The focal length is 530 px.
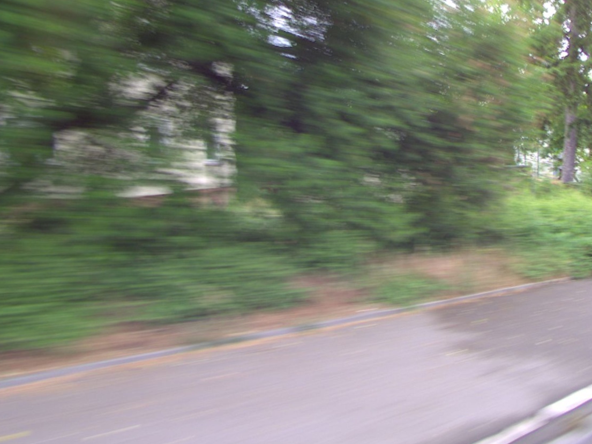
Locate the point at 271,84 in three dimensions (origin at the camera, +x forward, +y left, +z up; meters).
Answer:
(5.30, 0.23, 1.32)

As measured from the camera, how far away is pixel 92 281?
4.89 meters

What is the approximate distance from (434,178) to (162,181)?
4.18m

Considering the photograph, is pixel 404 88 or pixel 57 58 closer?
pixel 57 58

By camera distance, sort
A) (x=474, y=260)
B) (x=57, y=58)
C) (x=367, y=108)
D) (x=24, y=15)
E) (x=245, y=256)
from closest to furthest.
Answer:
(x=24, y=15) < (x=57, y=58) < (x=245, y=256) < (x=367, y=108) < (x=474, y=260)

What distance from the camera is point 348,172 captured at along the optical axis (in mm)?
6046

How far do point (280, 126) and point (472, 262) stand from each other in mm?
3026

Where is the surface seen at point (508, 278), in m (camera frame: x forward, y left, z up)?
(6.86, -2.82, -0.72)

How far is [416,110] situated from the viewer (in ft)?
20.8

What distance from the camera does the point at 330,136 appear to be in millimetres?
5657

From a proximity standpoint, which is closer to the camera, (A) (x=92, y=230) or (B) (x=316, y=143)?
(A) (x=92, y=230)

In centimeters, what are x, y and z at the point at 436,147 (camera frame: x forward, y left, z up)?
(689, -188, 96)

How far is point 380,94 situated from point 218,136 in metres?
1.99

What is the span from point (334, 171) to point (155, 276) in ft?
6.93

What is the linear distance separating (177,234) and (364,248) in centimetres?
210

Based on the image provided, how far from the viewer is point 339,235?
623cm

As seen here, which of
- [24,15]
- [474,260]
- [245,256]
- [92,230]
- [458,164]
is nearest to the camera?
[24,15]

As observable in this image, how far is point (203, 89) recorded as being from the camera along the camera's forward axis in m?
5.41

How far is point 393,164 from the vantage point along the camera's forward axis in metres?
7.20

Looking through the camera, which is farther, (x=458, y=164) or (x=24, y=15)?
(x=458, y=164)

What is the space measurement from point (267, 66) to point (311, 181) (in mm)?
1423

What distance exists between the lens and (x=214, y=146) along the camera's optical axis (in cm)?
499

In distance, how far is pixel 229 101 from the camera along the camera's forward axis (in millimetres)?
5665
